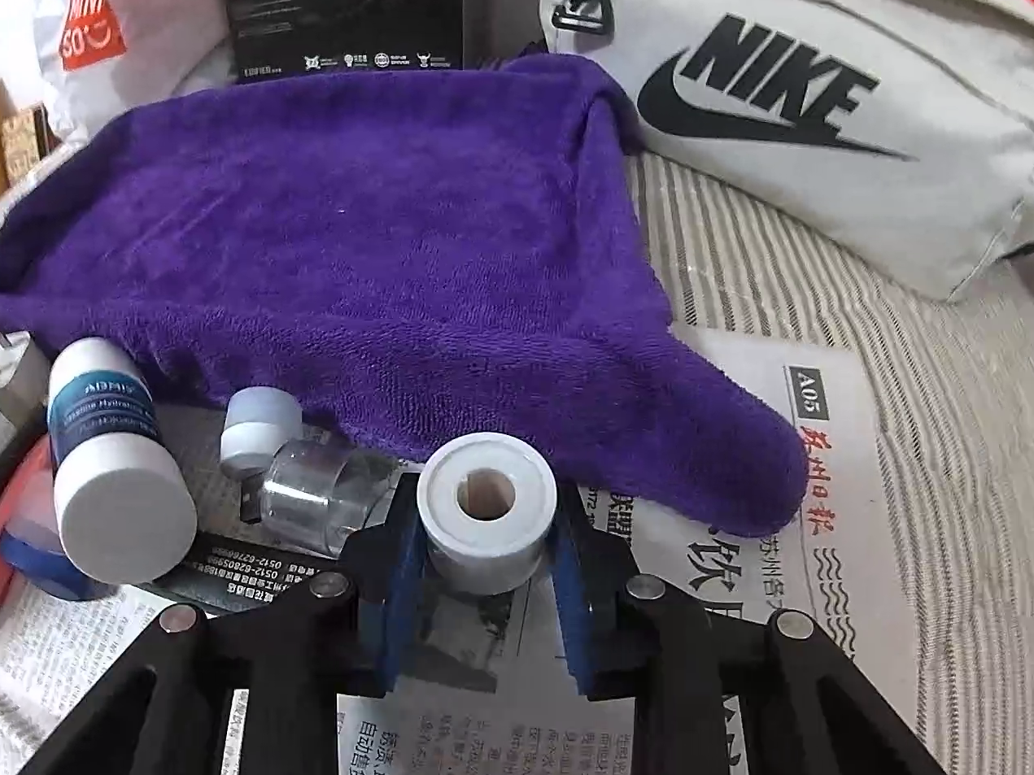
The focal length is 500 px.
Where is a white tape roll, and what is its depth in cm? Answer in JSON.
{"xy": [488, 494], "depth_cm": 10.6}
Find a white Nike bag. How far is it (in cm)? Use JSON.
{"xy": [804, 47], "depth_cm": 16.2}
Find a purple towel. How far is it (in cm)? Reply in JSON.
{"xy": [416, 252], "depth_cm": 18.9}
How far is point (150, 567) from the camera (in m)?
0.09
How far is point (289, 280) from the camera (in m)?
0.18
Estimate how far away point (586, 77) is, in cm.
22.6
